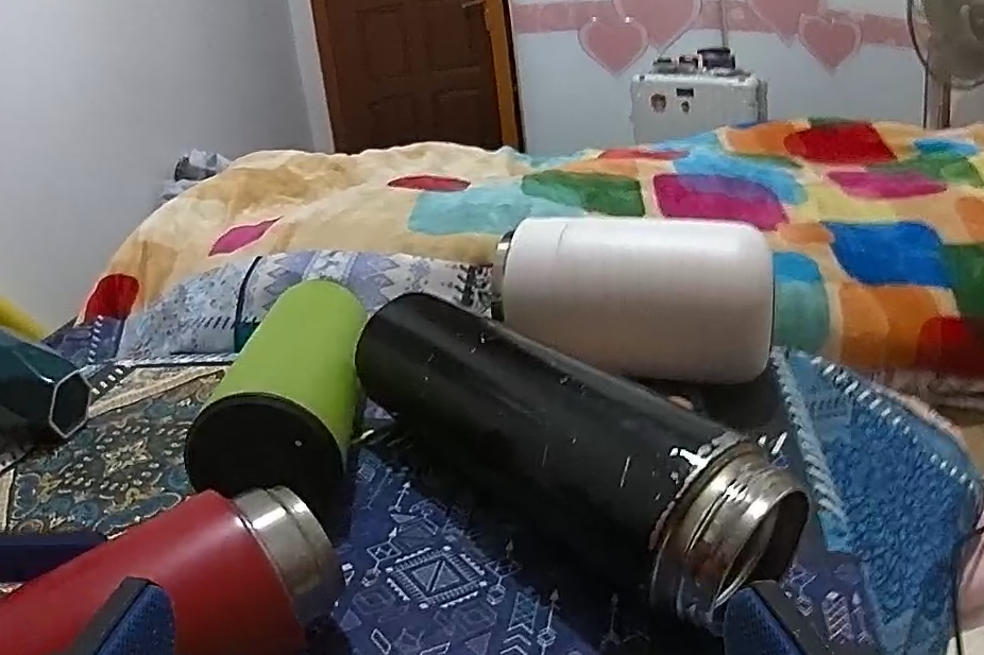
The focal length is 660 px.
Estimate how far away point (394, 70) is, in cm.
256.3
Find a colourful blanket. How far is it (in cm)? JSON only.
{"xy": [785, 203], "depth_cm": 69.7}
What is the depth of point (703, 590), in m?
0.161
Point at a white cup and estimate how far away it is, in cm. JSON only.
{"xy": [637, 309], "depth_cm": 29.2}
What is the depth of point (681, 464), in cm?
17.1
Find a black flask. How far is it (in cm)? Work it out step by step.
Position in the image: (573, 468)
Edges: (531, 511), (624, 379)
Span in pixels = sqrt((624 - 531)^2 + (511 - 379)^2) = 161 px
Physical span: about 5.2 cm
Distance from the camera = focal length * physical span / span in pixels = 660 * 5.2 / 161 = 21.3 cm
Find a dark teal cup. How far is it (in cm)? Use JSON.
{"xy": [20, 383], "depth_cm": 34.2}
